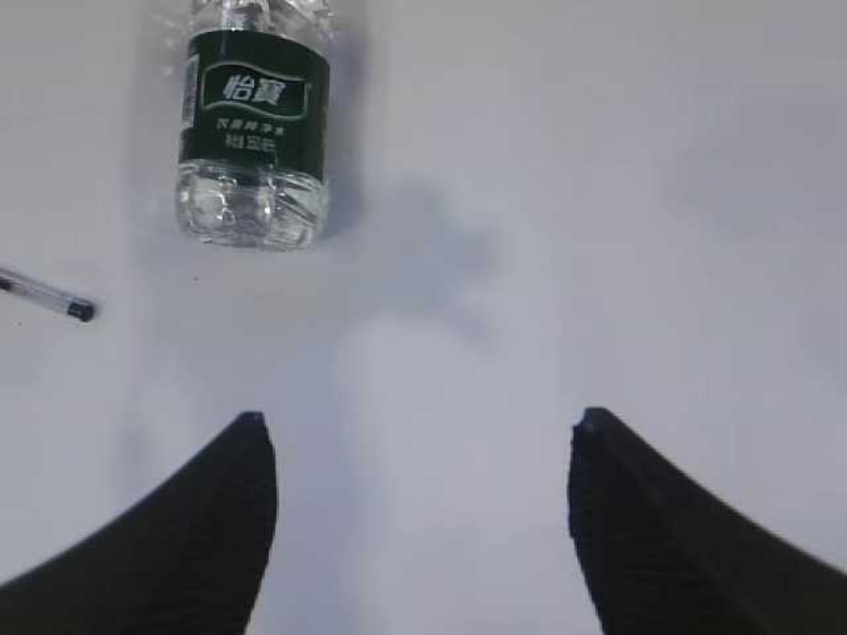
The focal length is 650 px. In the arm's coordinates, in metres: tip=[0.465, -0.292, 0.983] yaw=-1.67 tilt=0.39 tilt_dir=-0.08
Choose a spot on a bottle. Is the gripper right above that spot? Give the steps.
Bottle: at (252, 191)
Spot straight below the gripper: (416, 329)
Offset right in the picture ~ -0.067 m
Offset up in the picture ~ 0.062 m
Picture right, in the arm's axes = (cos(yaw), sin(yaw)) = (cos(-1.67), sin(-1.67)) = (-0.099, -0.995)
Picture up, in the arm's axes = (-sin(yaw), cos(yaw)) = (0.995, -0.099)
Move = offset right * picture right + offset up * picture up = -0.067 * (-0.099, -0.995) + 0.062 * (0.995, -0.099) = (0.068, 0.061) m
New position = tip + move = (0.465, -0.292) + (0.068, 0.061) = (0.533, -0.231) m
Length of the move = sqrt(0.068**2 + 0.061**2) = 0.091 m
Lined up (within 0.02 m)? 0.091 >= 0.02, so no
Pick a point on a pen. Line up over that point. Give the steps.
Pen: at (19, 285)
Spot straight below the gripper: (416, 329)
Offset right in the picture ~ -0.191 m
Offset up in the picture ~ 0.022 m
Picture right, in the arm's axes = (cos(yaw), sin(yaw)) = (cos(-1.67), sin(-1.67)) = (-0.099, -0.995)
Picture up, in the arm's axes = (-sin(yaw), cos(yaw)) = (0.995, -0.099)
Move = offset right * picture right + offset up * picture up = -0.191 * (-0.099, -0.995) + 0.022 * (0.995, -0.099) = (0.041, 0.188) m
New position = tip + move = (0.465, -0.292) + (0.041, 0.188) = (0.506, -0.104) m
Length of the move = sqrt(0.041**2 + 0.188**2) = 0.192 m
Lined up to begin with (within 0.02 m)? 0.192 >= 0.02, so no
